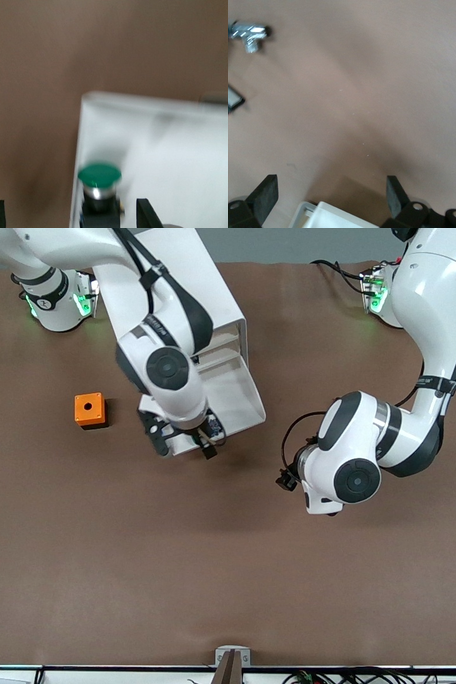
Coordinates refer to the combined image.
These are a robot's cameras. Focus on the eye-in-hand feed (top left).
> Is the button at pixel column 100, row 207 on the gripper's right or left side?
Right
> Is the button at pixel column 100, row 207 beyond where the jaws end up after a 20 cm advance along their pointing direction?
No
